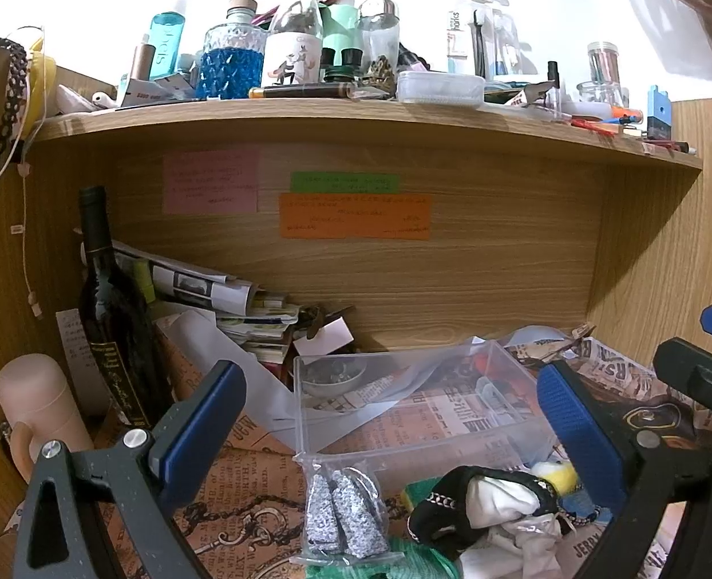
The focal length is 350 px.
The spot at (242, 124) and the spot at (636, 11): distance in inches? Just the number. 26.0
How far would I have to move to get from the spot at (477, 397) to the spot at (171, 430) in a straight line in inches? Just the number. 17.1
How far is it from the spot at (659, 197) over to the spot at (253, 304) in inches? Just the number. 22.8
